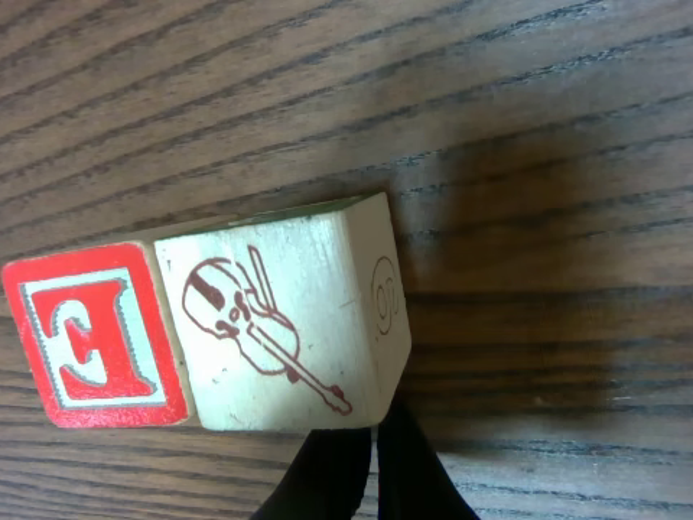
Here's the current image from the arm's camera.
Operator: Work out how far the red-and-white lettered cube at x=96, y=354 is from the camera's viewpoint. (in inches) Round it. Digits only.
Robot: 3
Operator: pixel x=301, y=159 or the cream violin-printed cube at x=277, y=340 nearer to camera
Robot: cream violin-printed cube at x=277, y=340
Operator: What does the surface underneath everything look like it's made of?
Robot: Wood, or a wood-look material
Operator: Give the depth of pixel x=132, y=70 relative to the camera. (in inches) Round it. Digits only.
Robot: 4
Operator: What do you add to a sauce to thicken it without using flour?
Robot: Cornstarch mixed with cold water
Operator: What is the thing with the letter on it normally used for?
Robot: Playing, stacking and learning letters
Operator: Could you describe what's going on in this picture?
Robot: Two blocks sit side by side on a brown, grained surface, one with a red-framed letter E and the other pale with a violin printed on it. The dark tips of a gripper reach in from the bottom edge, and a shadow falls to the right of the blocks.
